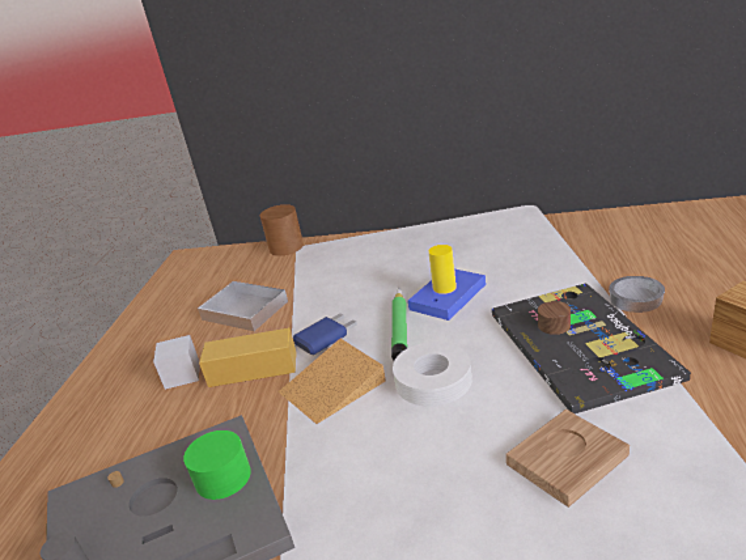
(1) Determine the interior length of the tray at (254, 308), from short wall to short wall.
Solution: About 7.6 centimetres
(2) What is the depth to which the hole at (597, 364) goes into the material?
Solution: About 0.5 centimetres
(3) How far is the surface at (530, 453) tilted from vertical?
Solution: About 90 degrees
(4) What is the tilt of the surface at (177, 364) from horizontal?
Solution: About 89 degrees
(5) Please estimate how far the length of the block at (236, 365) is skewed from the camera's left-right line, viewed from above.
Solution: About 4 degrees
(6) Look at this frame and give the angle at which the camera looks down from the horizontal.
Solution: About 29 degrees
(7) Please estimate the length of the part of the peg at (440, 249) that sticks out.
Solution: About 4.7 centimetres
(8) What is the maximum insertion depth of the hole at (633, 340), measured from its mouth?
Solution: About 0.4 centimetres
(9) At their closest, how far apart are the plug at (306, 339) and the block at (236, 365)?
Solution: About 0.5 centimetres
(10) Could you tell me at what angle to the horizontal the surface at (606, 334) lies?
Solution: About 0 degrees
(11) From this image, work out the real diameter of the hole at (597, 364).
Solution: About 2.2 centimetres
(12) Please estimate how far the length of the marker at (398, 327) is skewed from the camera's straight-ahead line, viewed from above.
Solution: About 7 degrees
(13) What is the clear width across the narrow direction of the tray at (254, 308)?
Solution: About 6.0 centimetres
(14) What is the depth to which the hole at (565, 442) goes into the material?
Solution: About 0.3 centimetres
